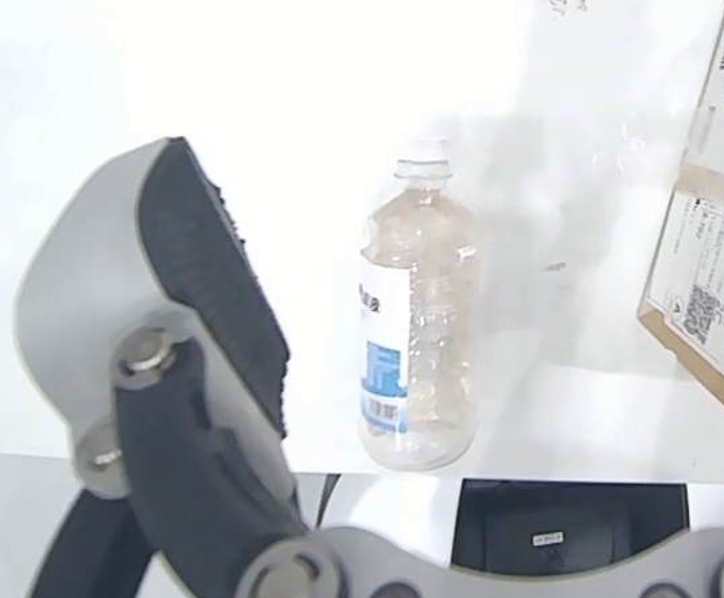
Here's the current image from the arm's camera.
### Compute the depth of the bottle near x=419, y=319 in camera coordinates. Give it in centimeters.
35.1 centimeters.

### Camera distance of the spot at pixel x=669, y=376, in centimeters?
42.4 centimeters.

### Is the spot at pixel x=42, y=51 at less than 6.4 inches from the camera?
No.

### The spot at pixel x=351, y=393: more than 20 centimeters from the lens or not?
Yes.

